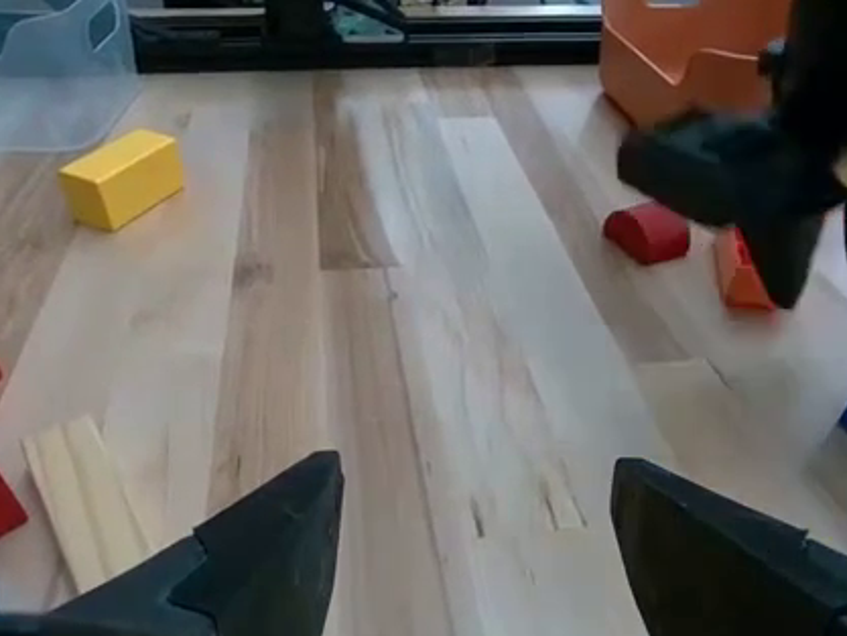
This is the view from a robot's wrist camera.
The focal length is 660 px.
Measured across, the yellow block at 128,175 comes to 4.0 centimeters.
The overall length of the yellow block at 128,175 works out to 6.6 centimeters.
